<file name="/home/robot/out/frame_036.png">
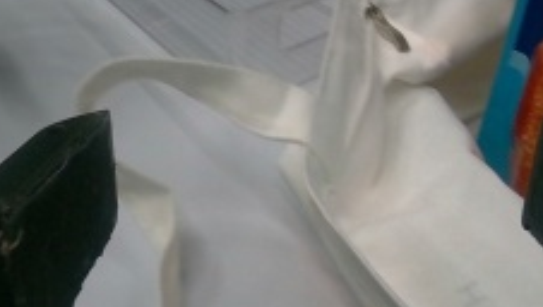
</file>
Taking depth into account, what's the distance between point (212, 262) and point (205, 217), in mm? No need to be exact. 31 mm
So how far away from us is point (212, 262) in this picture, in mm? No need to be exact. 274 mm
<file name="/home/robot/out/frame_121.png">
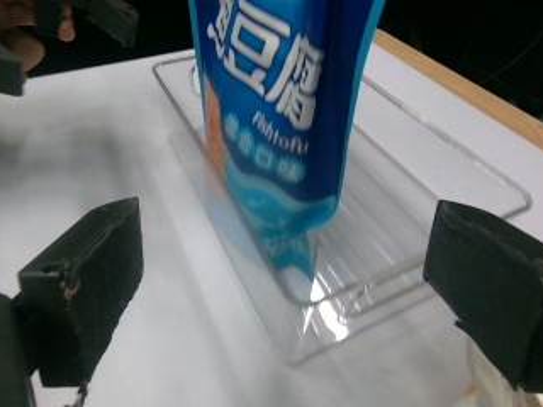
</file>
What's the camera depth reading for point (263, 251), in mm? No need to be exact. 179 mm
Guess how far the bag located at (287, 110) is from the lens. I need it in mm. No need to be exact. 166 mm
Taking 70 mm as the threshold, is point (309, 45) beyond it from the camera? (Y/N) Y
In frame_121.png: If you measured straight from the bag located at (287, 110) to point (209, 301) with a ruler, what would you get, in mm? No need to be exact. 144 mm
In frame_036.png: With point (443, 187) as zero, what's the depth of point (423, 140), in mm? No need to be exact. 34 mm
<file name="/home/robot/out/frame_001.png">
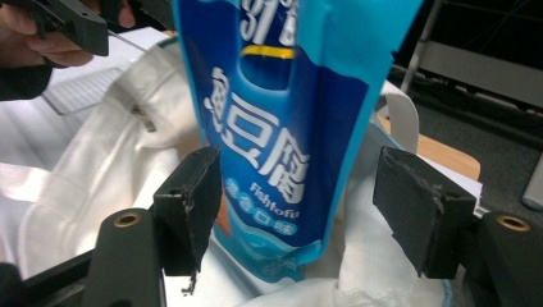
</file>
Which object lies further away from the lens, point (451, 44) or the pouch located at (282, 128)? point (451, 44)
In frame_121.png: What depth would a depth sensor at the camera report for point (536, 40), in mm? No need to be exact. 1326 mm
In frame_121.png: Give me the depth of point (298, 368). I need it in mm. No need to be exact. 220 mm
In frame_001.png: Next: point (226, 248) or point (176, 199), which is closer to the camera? point (176, 199)
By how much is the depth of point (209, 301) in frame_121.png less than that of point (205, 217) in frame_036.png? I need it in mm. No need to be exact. 48 mm
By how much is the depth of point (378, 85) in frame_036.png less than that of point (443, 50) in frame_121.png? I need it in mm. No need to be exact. 1369 mm
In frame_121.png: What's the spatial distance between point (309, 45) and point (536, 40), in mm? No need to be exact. 1563 mm
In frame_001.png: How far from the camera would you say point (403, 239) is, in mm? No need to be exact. 83 mm
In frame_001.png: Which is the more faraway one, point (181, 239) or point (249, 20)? point (249, 20)
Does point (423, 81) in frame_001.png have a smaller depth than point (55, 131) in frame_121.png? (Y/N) N
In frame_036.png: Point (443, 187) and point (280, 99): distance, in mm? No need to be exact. 77 mm
